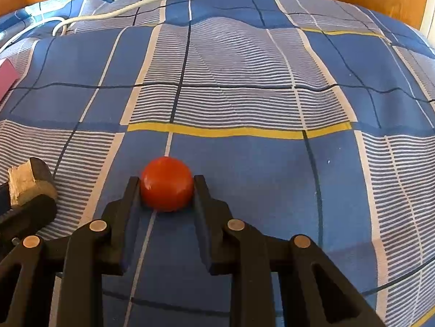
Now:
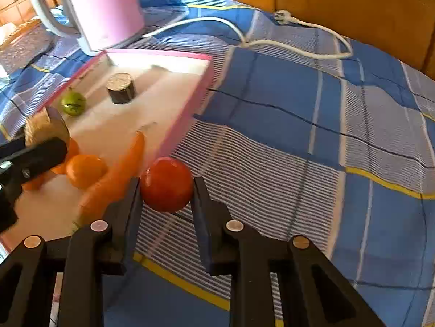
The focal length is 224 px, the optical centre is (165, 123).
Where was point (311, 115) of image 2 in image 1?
[98, 78]
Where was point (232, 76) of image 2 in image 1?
[32, 68]
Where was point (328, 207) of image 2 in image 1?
[87, 185]
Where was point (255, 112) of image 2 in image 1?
[37, 97]
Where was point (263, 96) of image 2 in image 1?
[51, 77]
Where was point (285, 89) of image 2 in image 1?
[75, 61]
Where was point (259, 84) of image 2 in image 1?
[51, 67]
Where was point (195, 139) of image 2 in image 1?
out of view
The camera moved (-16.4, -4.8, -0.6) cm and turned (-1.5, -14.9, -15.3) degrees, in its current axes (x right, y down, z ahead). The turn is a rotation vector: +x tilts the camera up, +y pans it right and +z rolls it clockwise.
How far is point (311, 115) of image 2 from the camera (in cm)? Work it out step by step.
In image 1: (98, 78)
Lens distortion: too large to triangulate
Estimated depth ≈ 21.6 cm
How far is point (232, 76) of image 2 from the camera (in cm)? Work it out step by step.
In image 1: (32, 68)
Lens distortion: too large to triangulate
Estimated depth ≈ 27.8 cm
